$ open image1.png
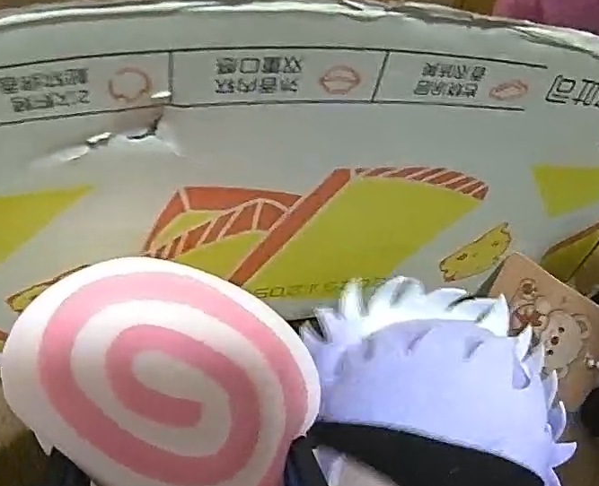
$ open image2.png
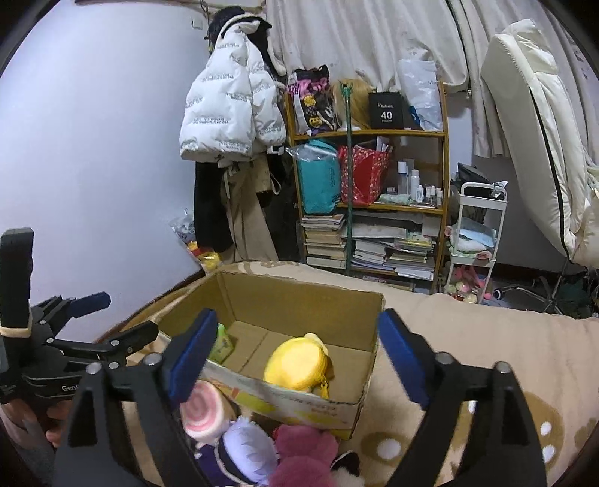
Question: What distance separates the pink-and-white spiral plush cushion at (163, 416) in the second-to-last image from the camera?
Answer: 10.5cm.

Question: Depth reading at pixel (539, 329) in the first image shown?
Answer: 17.9cm.

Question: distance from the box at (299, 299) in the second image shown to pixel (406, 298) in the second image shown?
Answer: 23.2cm.

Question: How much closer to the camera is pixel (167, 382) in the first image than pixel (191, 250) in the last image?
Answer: 101.0cm.

